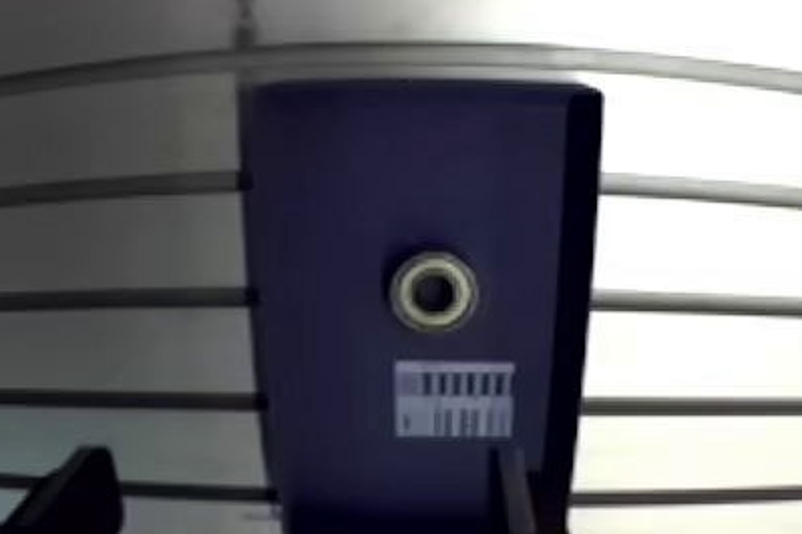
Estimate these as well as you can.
Looking at this photo, what's the depth of the small white label at 455,394?
0.33 metres
how long is the thing, the small white label at 455,394
0.05 metres
